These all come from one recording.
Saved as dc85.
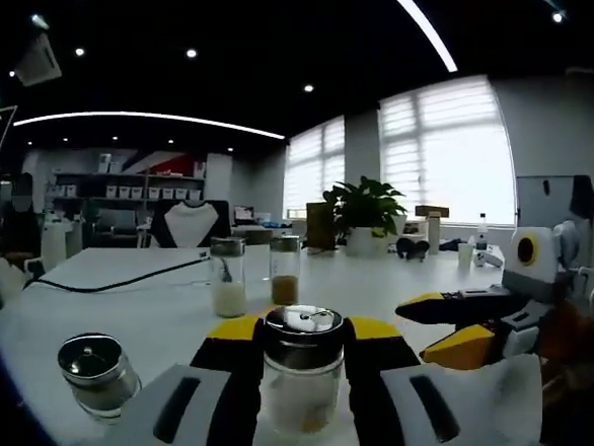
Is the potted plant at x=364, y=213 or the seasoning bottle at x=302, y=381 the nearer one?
seasoning bottle
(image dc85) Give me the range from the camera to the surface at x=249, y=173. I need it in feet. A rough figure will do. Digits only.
18
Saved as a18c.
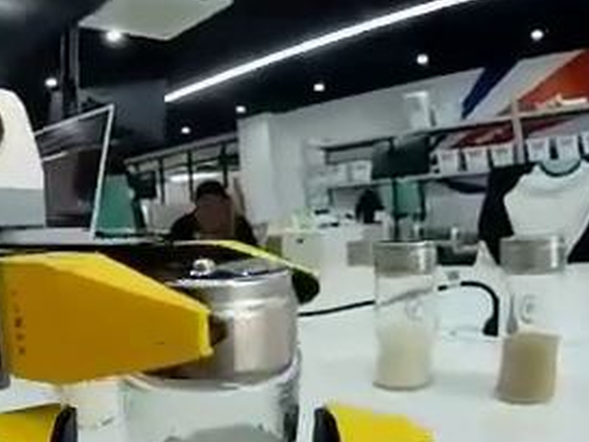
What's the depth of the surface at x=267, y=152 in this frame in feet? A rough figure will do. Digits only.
19
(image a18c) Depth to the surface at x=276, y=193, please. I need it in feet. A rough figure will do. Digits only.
19
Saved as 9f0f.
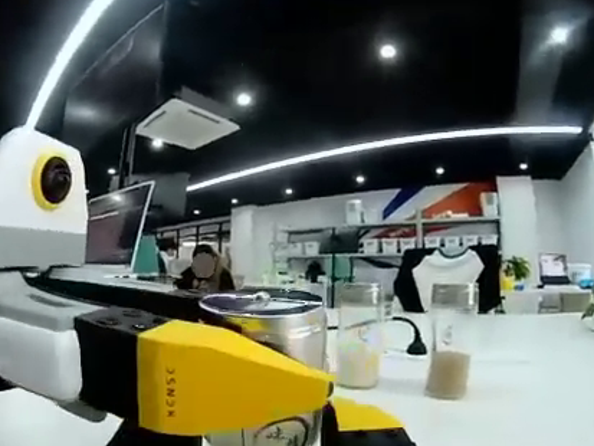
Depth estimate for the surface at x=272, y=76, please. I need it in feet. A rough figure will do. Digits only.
10
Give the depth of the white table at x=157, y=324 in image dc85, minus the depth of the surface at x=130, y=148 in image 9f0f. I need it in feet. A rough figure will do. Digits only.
-2
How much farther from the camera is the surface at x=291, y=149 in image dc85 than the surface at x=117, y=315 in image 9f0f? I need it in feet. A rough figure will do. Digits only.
14
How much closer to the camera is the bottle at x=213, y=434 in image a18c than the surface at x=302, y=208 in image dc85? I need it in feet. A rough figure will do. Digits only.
13
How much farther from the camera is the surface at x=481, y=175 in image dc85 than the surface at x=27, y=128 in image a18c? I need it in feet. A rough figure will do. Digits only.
4
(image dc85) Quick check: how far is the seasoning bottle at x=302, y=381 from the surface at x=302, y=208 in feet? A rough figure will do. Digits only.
13
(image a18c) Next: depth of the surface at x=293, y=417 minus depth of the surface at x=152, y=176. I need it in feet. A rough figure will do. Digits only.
-18
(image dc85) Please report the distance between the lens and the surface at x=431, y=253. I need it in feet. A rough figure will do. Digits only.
3
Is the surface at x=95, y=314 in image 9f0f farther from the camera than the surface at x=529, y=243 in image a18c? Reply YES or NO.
NO.
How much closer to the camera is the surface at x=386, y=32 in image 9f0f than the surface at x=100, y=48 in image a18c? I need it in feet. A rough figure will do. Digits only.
6
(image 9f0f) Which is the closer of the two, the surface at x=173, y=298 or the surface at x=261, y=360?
surface at x=261, y=360
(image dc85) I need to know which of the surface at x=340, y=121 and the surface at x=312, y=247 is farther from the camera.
surface at x=340, y=121
